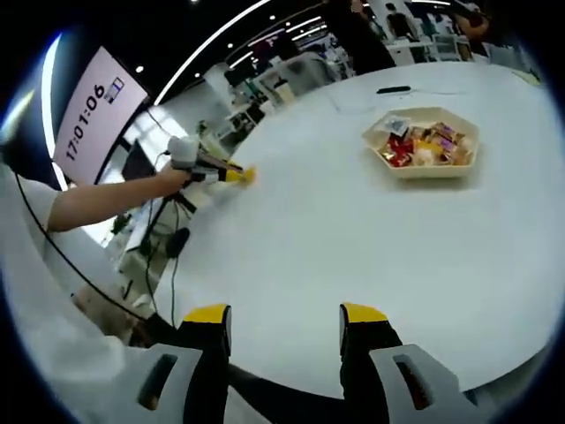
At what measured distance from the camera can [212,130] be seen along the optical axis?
3362 mm

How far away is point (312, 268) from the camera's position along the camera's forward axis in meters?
0.217

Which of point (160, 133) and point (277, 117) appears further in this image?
point (160, 133)

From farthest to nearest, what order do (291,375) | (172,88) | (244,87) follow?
(172,88)
(244,87)
(291,375)

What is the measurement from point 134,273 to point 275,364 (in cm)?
213.5

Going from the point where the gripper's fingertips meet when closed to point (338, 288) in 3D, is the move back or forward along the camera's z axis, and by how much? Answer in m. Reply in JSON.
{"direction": "forward", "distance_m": 0.056}

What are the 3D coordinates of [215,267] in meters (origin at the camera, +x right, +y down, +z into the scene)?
(-0.129, 0.090, 0.322)

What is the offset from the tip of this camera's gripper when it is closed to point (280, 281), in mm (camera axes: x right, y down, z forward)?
(-18, 25, 102)

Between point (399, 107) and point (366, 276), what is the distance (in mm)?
425

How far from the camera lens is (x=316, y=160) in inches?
14.50

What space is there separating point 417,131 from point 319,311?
1.030 feet

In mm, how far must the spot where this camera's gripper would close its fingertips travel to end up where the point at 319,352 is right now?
81

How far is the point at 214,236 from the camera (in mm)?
397

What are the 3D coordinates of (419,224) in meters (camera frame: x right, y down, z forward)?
(0.151, 0.007, 0.171)

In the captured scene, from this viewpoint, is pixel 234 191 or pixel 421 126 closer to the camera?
pixel 421 126

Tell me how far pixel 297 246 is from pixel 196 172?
0.963ft

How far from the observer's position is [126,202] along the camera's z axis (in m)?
0.314

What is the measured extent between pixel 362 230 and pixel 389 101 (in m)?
0.431

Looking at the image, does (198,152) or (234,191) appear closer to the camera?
(198,152)

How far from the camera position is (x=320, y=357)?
0.142 m

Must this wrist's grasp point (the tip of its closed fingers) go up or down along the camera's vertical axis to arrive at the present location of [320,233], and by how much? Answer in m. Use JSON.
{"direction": "up", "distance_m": 0.035}

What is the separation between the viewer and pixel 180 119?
3903mm

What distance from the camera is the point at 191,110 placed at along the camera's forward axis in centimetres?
402.1

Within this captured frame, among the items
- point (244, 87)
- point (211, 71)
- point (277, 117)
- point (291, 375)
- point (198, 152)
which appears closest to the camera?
point (291, 375)

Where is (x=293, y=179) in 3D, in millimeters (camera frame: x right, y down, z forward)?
(16, -77, 365)

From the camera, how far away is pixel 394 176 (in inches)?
9.20

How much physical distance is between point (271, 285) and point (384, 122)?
1.092 feet
